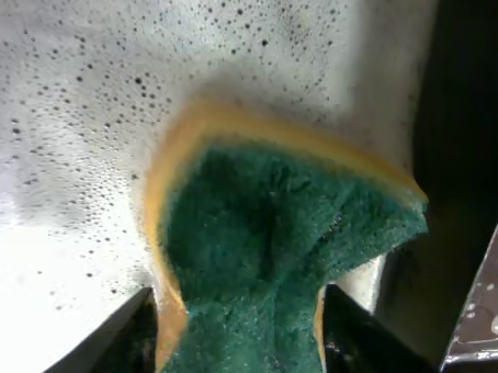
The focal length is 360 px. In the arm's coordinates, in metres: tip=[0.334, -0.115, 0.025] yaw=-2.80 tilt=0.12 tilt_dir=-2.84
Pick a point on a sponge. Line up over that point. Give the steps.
Sponge: at (274, 234)
Going straight down, the gripper lands at: (239, 305)
Error right in the picture ~ 0.010 m
Error up in the picture ~ 0.021 m
Picture right, in the arm's axes = (cos(yaw), sin(yaw)) = (cos(-2.80), sin(-2.80)) = (-0.942, -0.335)
Picture up, in the arm's axes = (-sin(yaw), cos(yaw)) = (0.335, -0.942)
Move = error right * picture right + error up * picture up = 0.010 * (-0.942, -0.335) + 0.021 * (0.335, -0.942) = (-0.002, -0.023) m
New position = tip + move = (0.334, -0.115) + (-0.002, -0.023) = (0.332, -0.138) m
Distance to move = sqrt((-0.002)**2 + (-0.023)**2) = 0.023 m
Lined up to begin with (within 0.02 m)? 0.023 >= 0.02, so no
